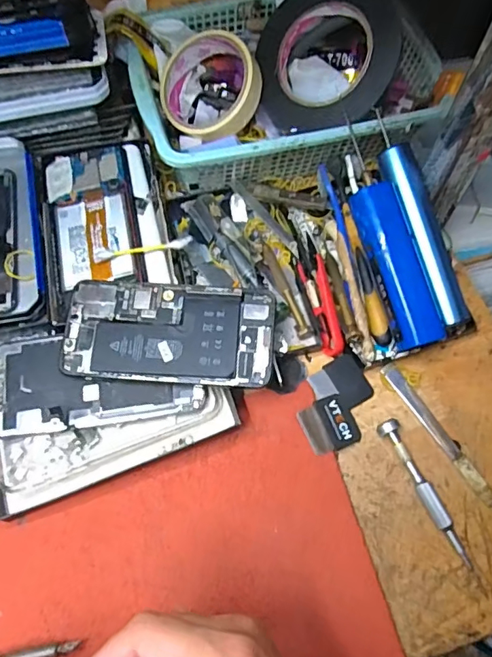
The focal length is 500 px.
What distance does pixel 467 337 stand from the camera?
0.42 m

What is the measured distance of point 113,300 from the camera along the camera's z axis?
1.258ft

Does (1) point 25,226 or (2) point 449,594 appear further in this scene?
(1) point 25,226

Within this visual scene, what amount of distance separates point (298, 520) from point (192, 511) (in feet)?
0.24

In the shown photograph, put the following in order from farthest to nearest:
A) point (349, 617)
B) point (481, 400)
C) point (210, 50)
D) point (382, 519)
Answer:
point (210, 50) > point (481, 400) > point (382, 519) > point (349, 617)

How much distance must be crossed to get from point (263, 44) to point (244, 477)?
1.205ft

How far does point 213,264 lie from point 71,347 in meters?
0.14

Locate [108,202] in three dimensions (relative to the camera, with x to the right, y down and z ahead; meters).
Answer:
(-0.117, -0.107, 0.426)

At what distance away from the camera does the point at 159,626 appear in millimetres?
228

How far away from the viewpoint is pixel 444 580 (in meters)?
0.34

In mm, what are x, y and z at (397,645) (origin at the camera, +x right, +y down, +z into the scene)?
(97, 202, 319)

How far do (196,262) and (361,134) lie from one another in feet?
0.58

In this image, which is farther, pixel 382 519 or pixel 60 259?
pixel 60 259

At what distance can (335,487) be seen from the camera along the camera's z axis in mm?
363

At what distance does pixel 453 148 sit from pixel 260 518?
0.985ft

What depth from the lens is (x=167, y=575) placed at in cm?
33.5

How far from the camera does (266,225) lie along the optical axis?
448mm

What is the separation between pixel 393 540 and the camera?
351 millimetres

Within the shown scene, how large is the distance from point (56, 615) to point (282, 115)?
42.3 cm

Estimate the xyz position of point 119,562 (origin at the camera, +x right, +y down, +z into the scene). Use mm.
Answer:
(-85, 158, 338)

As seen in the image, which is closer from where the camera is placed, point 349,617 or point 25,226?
point 349,617

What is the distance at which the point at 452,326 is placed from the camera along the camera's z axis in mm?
405

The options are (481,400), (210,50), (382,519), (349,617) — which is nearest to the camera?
(349,617)
